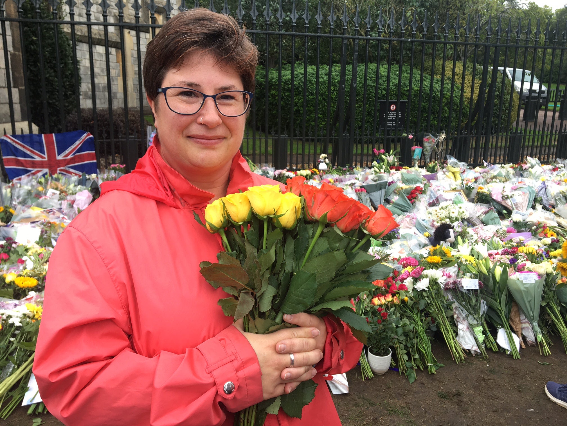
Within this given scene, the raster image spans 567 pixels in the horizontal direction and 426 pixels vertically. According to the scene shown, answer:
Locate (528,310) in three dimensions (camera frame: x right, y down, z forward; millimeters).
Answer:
(1740, 689, 3139)

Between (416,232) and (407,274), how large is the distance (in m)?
1.16

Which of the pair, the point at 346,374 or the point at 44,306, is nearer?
the point at 44,306

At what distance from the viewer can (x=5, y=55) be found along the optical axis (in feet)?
18.7

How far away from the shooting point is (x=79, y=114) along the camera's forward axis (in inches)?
245

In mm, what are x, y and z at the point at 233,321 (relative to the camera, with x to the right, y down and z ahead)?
(-129, 281, 1153)

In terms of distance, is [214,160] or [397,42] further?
[397,42]

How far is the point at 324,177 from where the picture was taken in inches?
232

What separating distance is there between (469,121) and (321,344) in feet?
24.6

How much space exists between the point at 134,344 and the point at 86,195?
395 centimetres

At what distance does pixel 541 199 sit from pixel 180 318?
5226 millimetres

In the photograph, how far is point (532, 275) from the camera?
312 cm

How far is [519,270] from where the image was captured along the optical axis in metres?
3.27

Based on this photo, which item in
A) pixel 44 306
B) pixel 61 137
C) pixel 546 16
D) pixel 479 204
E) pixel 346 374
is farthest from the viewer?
pixel 546 16

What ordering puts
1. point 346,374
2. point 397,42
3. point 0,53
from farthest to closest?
point 397,42 → point 0,53 → point 346,374

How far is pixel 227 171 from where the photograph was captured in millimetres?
1475

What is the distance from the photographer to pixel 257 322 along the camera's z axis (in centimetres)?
114

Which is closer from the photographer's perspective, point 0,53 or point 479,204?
point 479,204

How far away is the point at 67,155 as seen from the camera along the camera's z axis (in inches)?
238

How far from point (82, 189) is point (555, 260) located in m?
4.77

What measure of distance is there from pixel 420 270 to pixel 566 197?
123 inches

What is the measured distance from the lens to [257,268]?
3.49 feet

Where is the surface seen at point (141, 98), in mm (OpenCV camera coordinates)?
(-1687, -1357, 5242)
